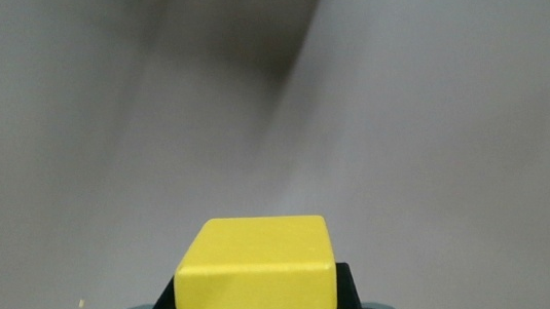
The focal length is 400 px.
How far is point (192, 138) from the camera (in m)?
0.378
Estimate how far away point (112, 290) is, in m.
0.370
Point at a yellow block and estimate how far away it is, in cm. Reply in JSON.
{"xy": [254, 279], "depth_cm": 12.1}
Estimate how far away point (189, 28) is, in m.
0.380
